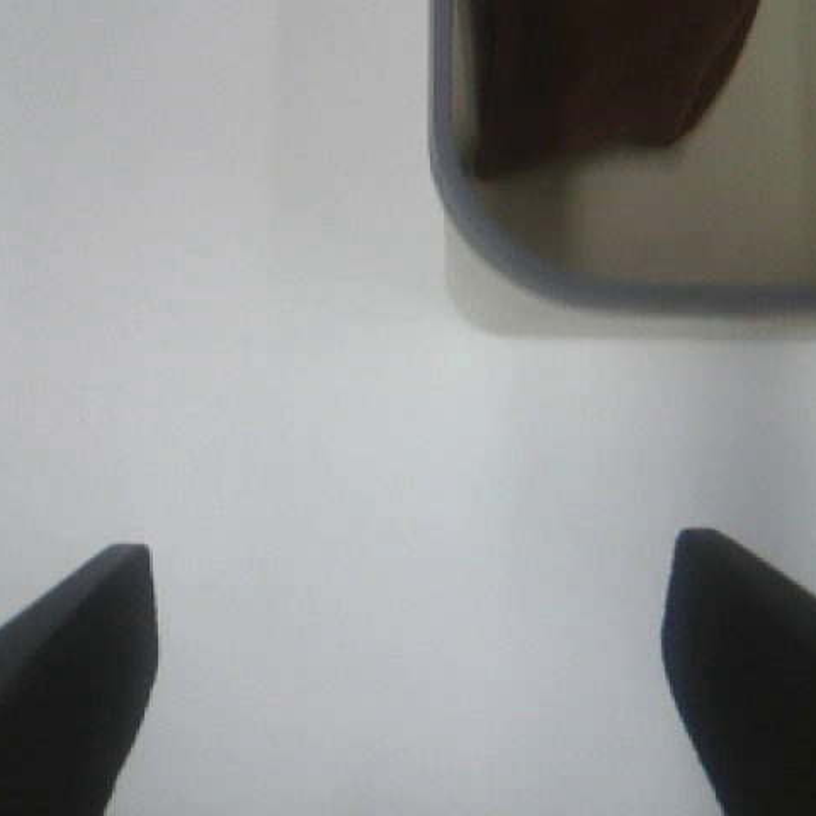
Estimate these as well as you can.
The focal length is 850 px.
Input: Which way is the dark brown folded towel at 609,77 from the hand, and how far along each of the hand's axes?
Options: right: 10.9 cm, up: 6.1 cm and forward: 34.4 cm | left: 10.9 cm, down: 6.1 cm and forward: 34.4 cm | left: 10.9 cm, up: 6.1 cm and forward: 34.4 cm | right: 10.9 cm, down: 6.1 cm and forward: 34.4 cm
Output: right: 10.9 cm, up: 6.1 cm and forward: 34.4 cm
